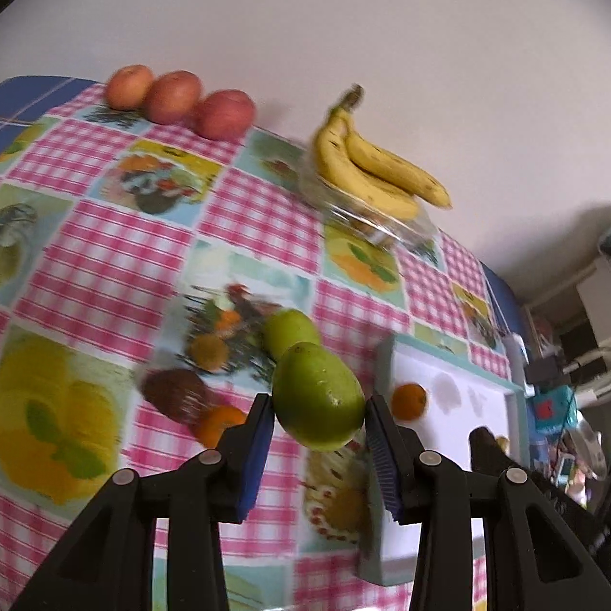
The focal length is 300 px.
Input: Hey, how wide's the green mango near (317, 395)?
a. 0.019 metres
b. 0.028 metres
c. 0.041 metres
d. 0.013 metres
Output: c.
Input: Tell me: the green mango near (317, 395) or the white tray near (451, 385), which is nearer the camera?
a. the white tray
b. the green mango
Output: b.
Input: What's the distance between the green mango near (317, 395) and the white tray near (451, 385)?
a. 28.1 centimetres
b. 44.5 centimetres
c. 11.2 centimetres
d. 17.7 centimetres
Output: a.
